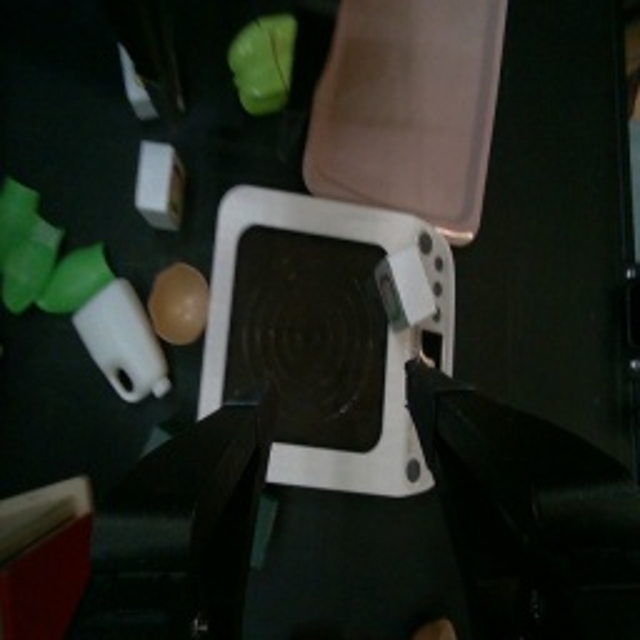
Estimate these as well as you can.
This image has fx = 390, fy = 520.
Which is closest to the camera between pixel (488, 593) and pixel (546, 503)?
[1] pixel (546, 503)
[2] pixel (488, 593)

[1]

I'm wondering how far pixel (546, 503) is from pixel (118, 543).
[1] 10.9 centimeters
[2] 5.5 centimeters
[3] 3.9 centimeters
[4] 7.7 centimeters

[4]

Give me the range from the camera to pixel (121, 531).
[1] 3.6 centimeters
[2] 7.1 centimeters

[2]

